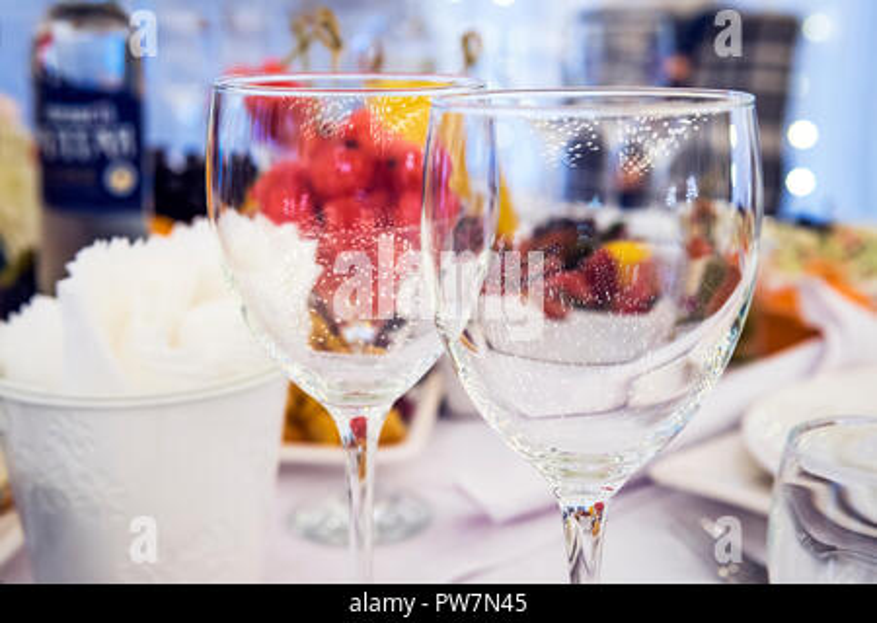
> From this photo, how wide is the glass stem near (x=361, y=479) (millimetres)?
~8 mm
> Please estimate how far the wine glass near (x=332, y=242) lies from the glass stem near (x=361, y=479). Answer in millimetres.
~85 mm
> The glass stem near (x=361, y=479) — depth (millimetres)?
~461 mm
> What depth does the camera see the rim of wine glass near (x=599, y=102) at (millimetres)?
~399 mm
